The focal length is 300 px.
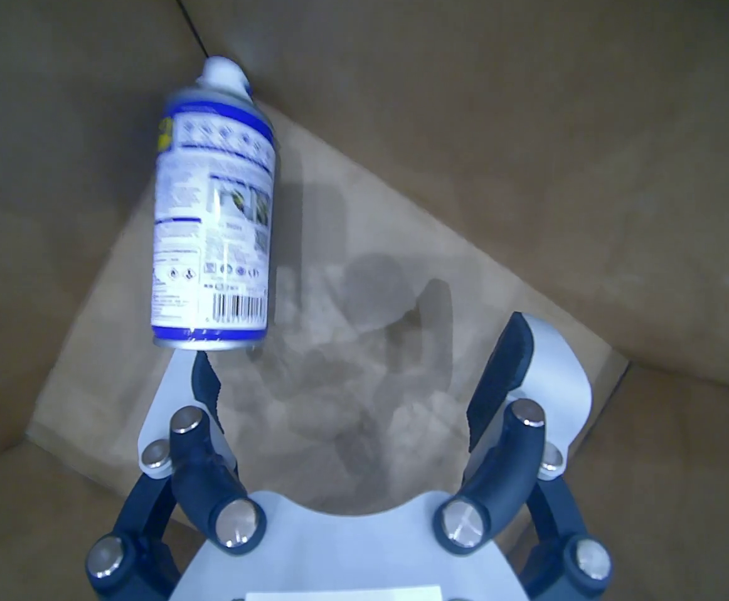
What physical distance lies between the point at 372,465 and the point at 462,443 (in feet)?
0.179

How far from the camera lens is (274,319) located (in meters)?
0.169

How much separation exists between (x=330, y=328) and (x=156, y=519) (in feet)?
0.362

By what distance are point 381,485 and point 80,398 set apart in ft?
0.587

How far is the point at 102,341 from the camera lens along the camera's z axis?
16.5 cm

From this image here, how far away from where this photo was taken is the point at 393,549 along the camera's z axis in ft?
0.185

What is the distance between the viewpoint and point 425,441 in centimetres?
17.7

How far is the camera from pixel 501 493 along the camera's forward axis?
62 millimetres

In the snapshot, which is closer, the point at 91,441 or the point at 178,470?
the point at 178,470

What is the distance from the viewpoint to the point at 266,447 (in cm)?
17.2

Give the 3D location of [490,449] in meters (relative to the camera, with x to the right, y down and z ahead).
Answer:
(0.029, 0.035, 0.070)

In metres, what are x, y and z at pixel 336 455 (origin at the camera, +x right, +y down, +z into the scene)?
(-0.017, 0.091, 0.175)

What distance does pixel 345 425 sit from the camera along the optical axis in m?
0.175

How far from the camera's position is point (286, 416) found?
173 millimetres

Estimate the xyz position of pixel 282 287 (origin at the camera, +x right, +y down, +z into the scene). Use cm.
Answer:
(-4.6, -0.6, 16.8)

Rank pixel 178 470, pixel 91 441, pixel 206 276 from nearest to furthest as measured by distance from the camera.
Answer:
pixel 178 470
pixel 206 276
pixel 91 441

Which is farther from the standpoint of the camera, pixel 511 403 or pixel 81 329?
pixel 81 329

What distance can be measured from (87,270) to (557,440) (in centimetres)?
22.2

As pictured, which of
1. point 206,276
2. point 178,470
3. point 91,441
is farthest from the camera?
point 91,441

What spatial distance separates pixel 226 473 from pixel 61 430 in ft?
0.564

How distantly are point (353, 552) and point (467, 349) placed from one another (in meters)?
0.137

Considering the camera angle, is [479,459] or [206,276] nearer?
[479,459]

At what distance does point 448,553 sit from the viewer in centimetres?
5.6
